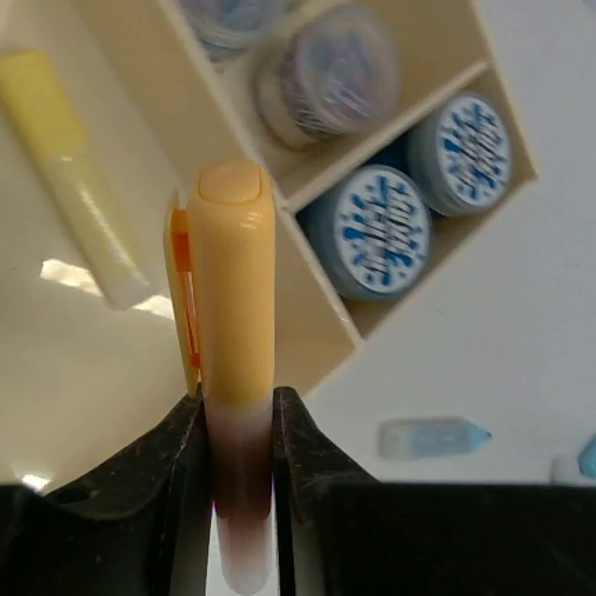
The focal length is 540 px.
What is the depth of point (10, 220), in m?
0.240
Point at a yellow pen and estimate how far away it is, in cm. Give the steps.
Location: (69, 173)
Edge pixels: (49, 190), (94, 167)
Size in the image = √((94 − 49)² + (190 − 167)²) = 51 px
Physical size ≈ 2.2 cm
Depth = focal length × physical size / size in the image = 540 × 2.2 / 51 = 23.3 cm
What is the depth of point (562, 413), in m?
0.470
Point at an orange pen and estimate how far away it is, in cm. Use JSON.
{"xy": [233, 276], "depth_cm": 8.6}
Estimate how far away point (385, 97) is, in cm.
27.7
